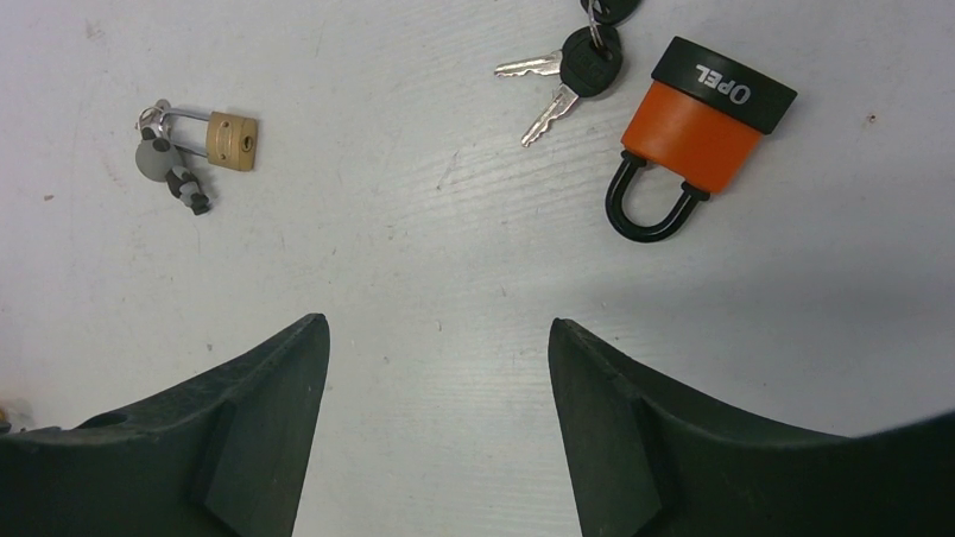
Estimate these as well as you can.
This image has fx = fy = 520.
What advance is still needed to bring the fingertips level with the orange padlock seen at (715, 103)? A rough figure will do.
approximately 3 inches
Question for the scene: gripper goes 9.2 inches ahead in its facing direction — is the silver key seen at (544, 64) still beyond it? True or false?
false
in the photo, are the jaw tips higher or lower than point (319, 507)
higher
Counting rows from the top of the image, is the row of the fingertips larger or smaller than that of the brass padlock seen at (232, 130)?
larger
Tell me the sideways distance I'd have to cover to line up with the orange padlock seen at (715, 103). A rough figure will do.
right by 4 inches
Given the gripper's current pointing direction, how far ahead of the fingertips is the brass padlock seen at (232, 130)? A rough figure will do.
approximately 6 inches
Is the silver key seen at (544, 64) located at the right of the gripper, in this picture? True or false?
true
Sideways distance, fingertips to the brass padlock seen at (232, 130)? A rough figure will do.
left by 5 inches
